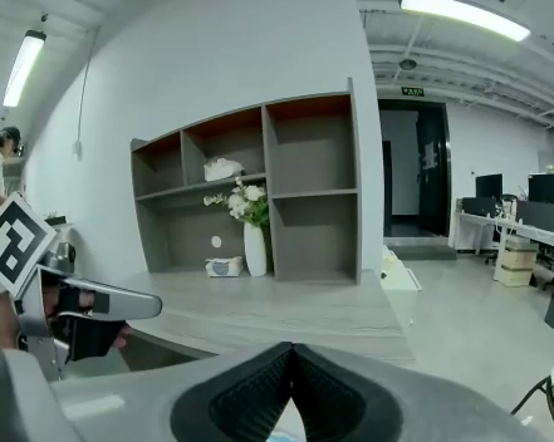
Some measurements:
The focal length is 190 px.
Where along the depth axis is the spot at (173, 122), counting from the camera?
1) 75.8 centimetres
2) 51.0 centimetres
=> 1
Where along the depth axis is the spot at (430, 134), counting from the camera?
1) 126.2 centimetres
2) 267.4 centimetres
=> 2
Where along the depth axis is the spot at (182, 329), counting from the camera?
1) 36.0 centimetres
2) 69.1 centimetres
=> 1
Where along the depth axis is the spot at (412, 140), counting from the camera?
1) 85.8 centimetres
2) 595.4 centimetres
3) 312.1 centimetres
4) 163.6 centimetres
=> 3
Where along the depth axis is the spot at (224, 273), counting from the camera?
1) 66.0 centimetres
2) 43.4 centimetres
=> 1
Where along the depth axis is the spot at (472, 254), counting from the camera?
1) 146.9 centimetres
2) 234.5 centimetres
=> 2
